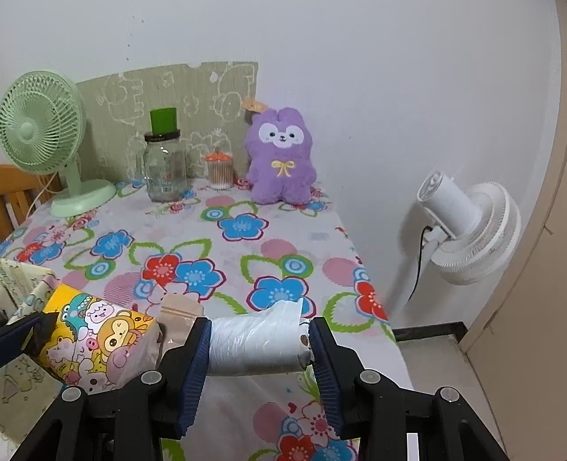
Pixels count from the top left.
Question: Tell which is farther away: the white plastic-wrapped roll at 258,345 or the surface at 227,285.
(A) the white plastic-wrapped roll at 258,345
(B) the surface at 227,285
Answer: (B) the surface at 227,285

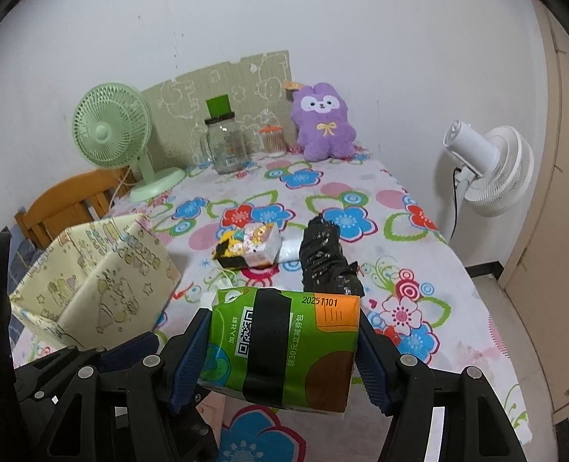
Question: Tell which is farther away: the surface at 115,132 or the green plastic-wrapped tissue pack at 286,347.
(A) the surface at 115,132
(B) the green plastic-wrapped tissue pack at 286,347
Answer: (A) the surface at 115,132

